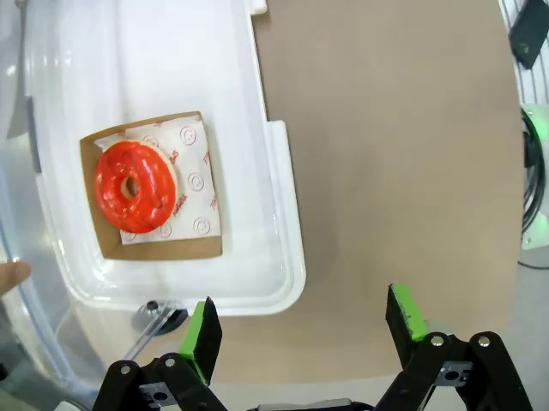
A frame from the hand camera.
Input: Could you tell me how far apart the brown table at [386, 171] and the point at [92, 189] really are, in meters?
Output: approximately 0.278 m
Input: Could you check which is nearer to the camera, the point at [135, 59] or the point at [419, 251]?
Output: the point at [135, 59]
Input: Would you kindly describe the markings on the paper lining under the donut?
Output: The white paper has a repeated print of reddish circular marks and small lettering.
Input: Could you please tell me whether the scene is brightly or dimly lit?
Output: The scene is brightly lit.
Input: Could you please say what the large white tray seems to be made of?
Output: Smooth, glossy plastic
